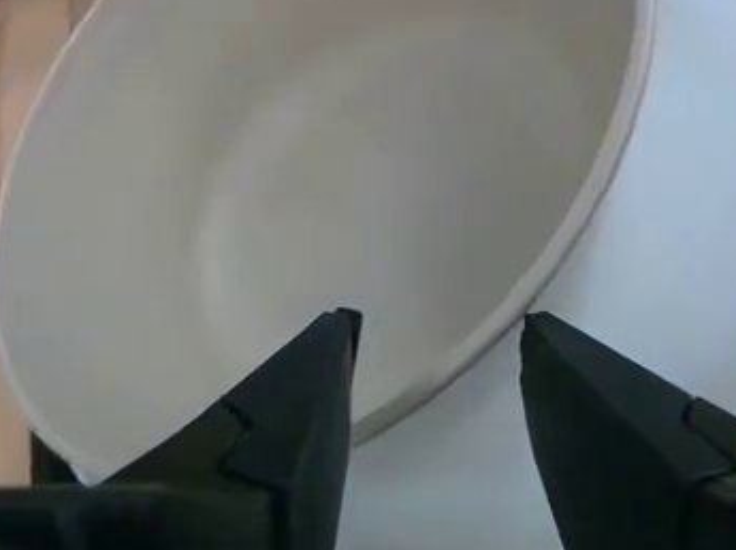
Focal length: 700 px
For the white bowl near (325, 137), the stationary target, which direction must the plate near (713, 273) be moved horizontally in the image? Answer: Left
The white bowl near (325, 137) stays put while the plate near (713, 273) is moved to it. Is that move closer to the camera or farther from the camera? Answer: Farther
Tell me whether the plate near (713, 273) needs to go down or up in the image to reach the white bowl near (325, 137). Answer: Up
